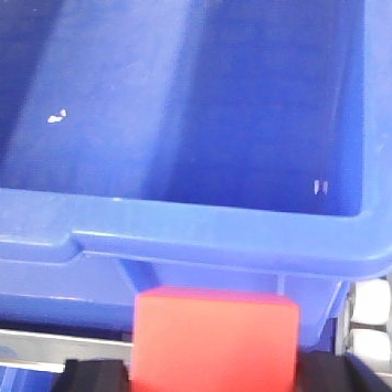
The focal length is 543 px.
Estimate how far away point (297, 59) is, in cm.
44.7
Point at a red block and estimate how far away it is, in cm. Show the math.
Pixel: (215, 353)
Edge pixels: (129, 373), (295, 384)
Size in pixels = √((295 - 129)² + (384 - 373)²) = 166 px
True size ≈ 3.3 cm
Distance from the camera = focal length · true size / size in pixels = 543 · 3.3 / 166 = 10.8 cm
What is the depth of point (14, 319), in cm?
35.0
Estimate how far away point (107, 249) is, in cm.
19.9
